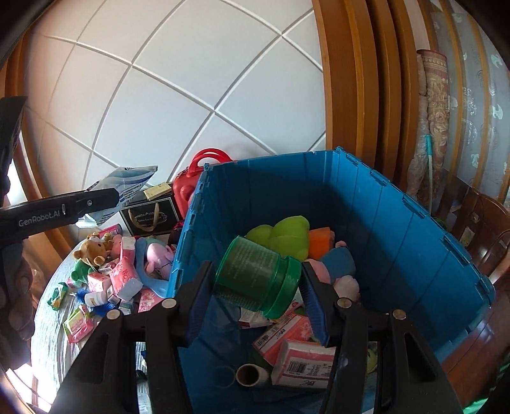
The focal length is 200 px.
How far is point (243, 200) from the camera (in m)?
0.597
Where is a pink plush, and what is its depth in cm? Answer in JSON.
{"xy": [158, 255], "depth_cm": 52.7}
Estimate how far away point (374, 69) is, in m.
0.476
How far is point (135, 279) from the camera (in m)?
0.455
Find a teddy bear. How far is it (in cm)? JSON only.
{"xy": [91, 252], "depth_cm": 52.1}
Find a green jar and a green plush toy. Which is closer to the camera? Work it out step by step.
Green jar: pixel (255, 277), depth ≈ 10.4 cm
Green plush toy: pixel (284, 231), depth ≈ 48.4 cm
Comparison: 10.4 < 48.4
Closer to the camera: green jar
